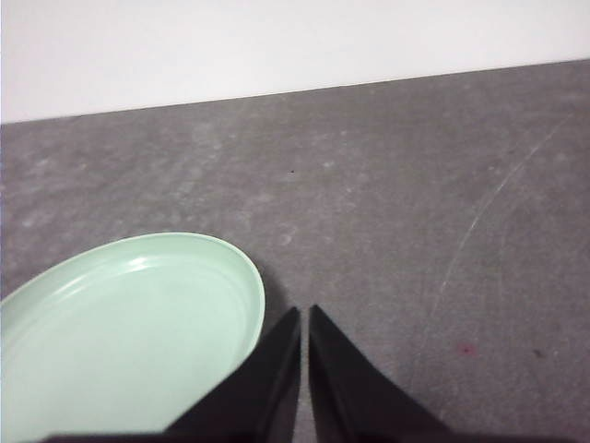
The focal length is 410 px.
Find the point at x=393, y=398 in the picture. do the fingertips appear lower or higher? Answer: higher
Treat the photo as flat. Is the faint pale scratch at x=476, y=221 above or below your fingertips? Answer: above
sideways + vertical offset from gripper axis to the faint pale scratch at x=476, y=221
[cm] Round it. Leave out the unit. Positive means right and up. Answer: [+14, -5]
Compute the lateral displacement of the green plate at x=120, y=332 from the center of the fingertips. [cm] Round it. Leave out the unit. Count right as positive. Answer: -13
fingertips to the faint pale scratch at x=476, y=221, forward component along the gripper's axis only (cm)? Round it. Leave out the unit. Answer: 22
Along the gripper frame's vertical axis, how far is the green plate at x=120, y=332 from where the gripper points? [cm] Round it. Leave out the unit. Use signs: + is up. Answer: -11
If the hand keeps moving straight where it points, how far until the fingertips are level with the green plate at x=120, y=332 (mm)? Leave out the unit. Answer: 141
